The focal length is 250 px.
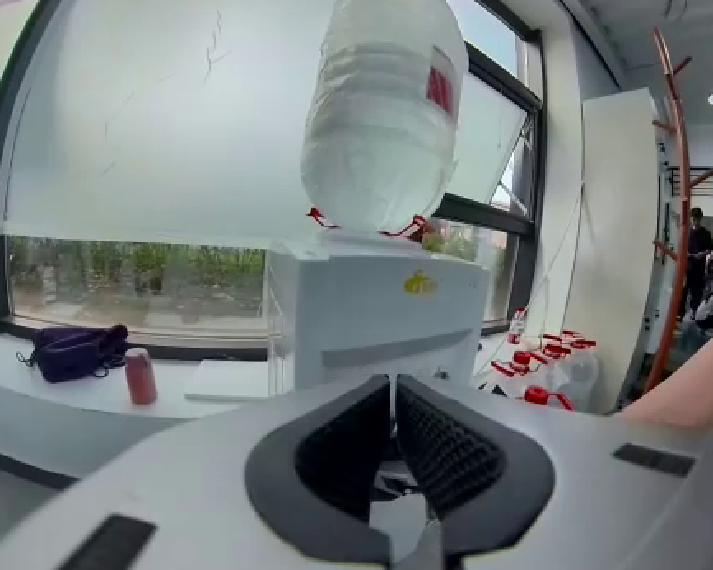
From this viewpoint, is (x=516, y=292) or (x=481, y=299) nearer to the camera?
(x=481, y=299)

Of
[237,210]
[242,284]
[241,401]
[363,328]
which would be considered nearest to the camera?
[363,328]

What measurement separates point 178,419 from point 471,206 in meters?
1.331

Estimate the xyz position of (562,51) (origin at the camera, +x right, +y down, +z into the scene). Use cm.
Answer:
(130.9, -148.9, 85.7)

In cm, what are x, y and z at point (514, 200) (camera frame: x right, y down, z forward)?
(99.5, -52.2, 131.9)

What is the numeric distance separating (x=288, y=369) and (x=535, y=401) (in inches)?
24.85

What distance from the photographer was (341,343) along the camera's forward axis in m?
0.268

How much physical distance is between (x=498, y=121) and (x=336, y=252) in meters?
1.461

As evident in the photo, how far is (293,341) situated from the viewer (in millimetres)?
253

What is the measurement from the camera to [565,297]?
1.100m

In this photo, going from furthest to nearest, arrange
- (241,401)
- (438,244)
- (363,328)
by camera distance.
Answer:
(438,244)
(241,401)
(363,328)

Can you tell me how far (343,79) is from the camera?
274mm

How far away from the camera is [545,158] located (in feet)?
3.769

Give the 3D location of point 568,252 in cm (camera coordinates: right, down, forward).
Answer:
(115.9, -14.7, 107.2)

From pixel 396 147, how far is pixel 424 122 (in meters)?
0.059

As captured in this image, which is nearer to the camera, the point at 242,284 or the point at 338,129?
the point at 338,129

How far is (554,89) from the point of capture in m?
0.990

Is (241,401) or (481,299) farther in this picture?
(241,401)

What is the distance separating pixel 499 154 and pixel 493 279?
2.495ft

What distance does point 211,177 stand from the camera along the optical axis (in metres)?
0.746

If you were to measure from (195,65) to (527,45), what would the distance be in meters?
2.082

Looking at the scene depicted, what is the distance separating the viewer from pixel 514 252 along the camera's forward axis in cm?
139.0

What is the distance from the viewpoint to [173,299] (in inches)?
32.36
